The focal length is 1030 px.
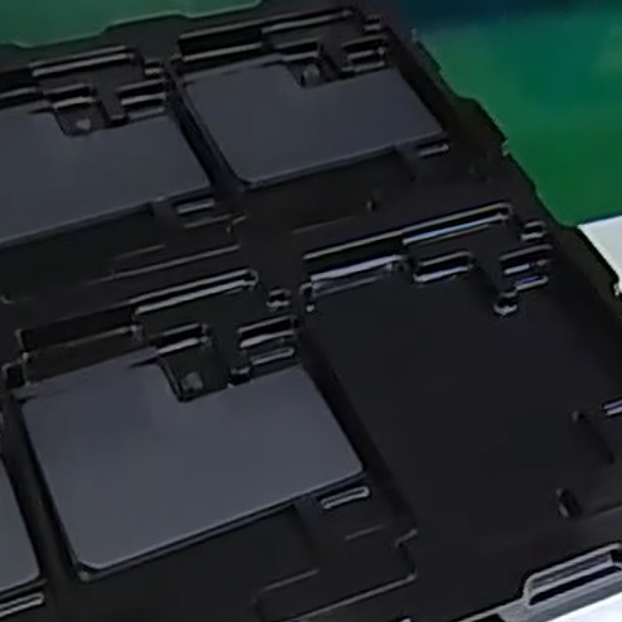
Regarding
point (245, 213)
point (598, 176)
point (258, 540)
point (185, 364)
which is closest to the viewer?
point (258, 540)

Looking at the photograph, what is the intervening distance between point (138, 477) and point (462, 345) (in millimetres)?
116

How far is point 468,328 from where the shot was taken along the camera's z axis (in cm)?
35.3

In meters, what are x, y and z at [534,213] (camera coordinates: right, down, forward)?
(0.082, -0.036, 0.389)

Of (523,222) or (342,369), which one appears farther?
(523,222)

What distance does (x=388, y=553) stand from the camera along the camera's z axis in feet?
0.956

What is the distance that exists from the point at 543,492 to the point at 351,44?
221mm

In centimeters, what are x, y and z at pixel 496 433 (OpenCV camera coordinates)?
(5.8, 3.9, 33.0)

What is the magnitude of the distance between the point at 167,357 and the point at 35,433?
5.0cm

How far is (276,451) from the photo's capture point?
0.315m

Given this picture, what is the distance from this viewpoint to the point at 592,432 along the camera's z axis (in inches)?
13.21

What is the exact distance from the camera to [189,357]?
333 mm

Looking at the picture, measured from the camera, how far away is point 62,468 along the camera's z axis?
0.990ft

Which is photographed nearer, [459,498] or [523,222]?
[459,498]

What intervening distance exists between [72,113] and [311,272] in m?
0.125

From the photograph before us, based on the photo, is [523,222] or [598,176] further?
[598,176]

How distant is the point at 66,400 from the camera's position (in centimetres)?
31.7

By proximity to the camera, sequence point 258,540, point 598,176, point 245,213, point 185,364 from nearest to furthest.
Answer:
point 258,540, point 185,364, point 245,213, point 598,176

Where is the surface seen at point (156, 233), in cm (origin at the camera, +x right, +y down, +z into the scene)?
(-5.5, -2.8, 36.7)

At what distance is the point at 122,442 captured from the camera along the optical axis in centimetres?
31.1

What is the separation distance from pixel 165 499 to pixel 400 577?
2.82 inches

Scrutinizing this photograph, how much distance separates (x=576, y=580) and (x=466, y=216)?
0.143 metres

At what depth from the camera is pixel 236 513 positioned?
0.990 feet
